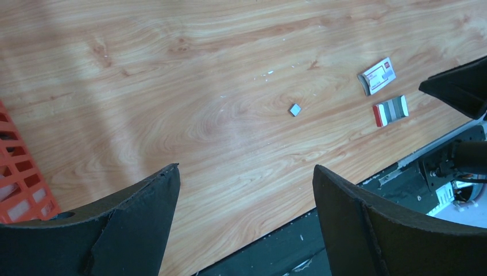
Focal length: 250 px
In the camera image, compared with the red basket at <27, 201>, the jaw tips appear higher.
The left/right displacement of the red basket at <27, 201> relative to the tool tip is 17.2 centimeters to the left.
